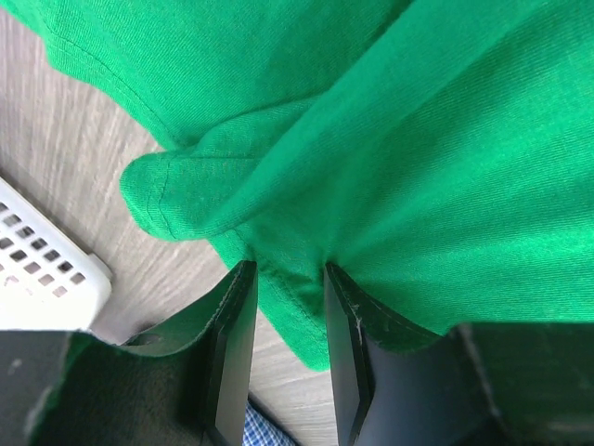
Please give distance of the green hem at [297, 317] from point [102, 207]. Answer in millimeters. 131 millimeters or so.
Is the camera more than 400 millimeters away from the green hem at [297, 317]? No.
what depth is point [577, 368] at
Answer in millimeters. That's 32 millimeters.
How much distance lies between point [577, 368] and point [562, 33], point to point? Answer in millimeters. They're about 83 millimeters apart.
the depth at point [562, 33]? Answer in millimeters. I'd estimate 82 millimeters.
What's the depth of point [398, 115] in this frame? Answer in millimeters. Somewhere near 108 millimeters.
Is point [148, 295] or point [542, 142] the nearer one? Point [542, 142], it seems.
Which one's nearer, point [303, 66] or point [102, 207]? Point [303, 66] is closer.
